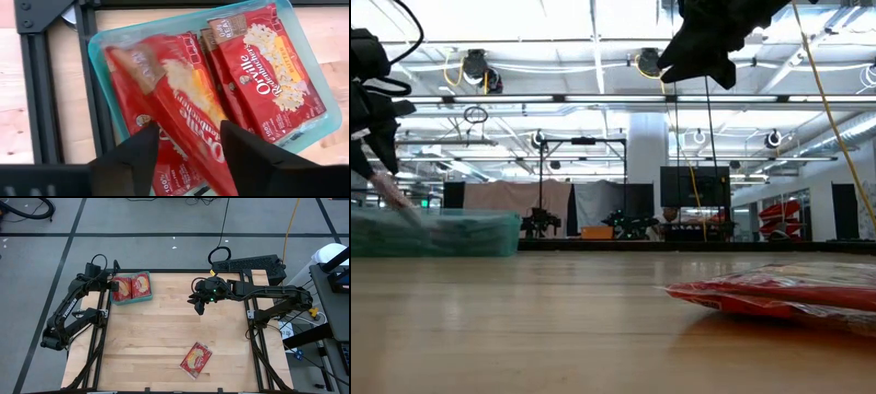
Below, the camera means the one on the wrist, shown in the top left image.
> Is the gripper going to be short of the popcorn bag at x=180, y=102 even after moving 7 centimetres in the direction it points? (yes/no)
no
